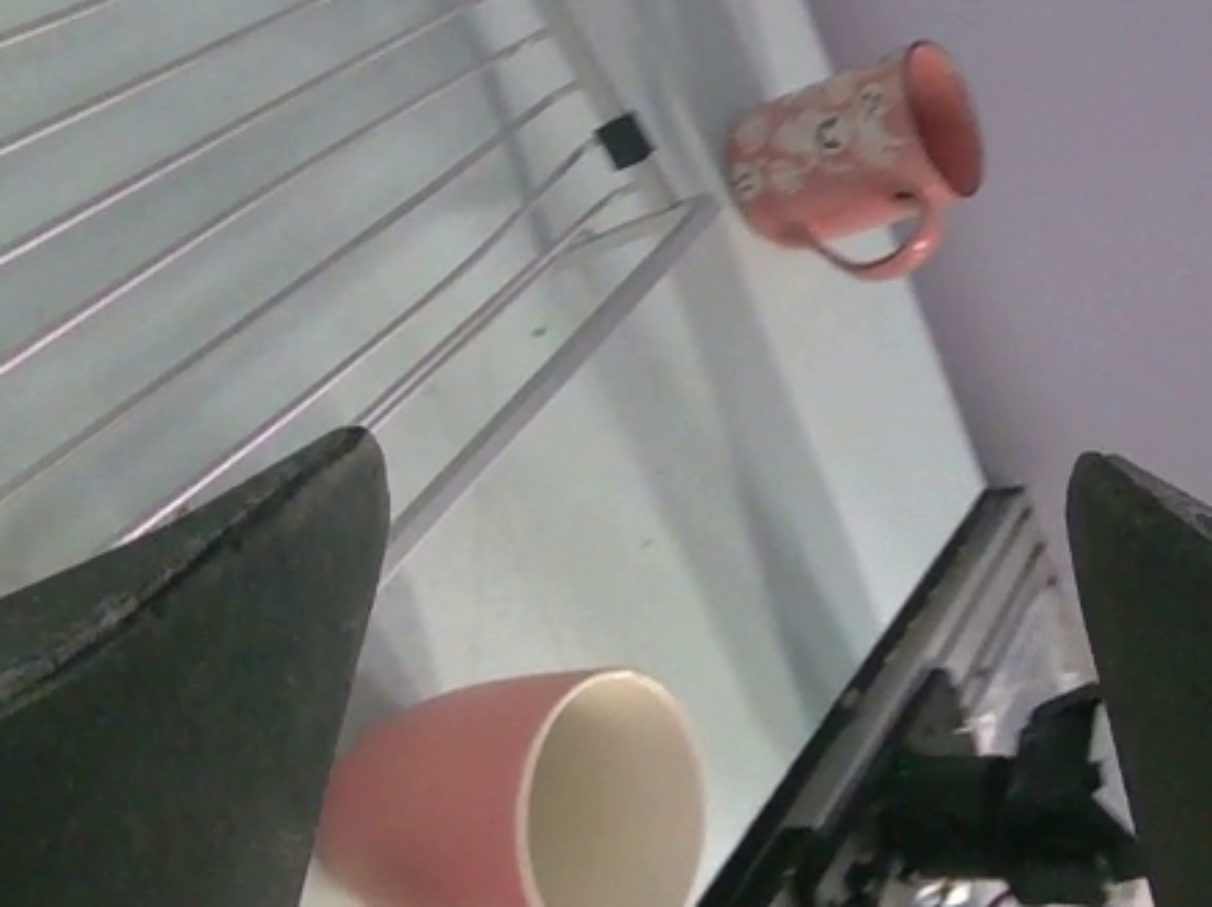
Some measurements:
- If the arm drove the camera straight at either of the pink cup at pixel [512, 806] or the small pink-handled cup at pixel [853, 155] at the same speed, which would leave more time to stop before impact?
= the small pink-handled cup
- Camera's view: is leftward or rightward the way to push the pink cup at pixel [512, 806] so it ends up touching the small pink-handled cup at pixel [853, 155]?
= rightward
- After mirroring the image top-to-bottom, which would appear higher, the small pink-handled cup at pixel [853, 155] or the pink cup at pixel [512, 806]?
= the pink cup
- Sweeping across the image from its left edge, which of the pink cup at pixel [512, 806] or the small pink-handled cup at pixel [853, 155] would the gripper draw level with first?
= the pink cup
